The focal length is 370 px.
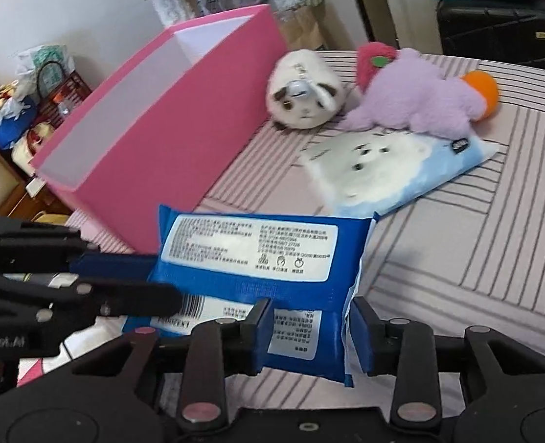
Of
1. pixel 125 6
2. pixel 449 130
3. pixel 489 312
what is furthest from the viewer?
pixel 125 6

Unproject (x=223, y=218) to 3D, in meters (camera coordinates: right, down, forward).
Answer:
(-0.025, -0.002, 0.187)

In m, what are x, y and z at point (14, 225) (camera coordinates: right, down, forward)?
(-0.158, 0.002, 0.181)

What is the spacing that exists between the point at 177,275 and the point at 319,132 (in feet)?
0.705

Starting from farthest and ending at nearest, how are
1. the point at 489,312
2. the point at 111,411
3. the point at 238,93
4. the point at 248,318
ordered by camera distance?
the point at 238,93 → the point at 489,312 → the point at 248,318 → the point at 111,411

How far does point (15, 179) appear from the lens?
1.056m

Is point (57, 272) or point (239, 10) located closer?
point (57, 272)

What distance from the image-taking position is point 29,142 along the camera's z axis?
1017 mm

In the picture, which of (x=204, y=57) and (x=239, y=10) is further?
(x=239, y=10)

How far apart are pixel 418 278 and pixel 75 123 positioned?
418 millimetres

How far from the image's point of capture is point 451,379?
17.0cm

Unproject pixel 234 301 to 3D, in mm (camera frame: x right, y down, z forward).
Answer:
(-18, 37, 167)

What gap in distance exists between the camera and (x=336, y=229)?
173 millimetres

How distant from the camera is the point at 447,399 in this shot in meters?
0.163

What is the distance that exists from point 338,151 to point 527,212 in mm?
151

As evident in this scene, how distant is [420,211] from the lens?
0.240 meters

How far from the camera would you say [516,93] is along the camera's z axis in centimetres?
26.7

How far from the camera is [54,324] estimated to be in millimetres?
122

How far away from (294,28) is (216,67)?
0.935 meters

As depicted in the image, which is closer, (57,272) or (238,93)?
(57,272)

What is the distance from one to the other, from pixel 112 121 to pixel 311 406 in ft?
1.362

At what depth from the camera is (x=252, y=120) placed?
1.218 ft

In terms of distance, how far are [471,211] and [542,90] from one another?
0.170 m
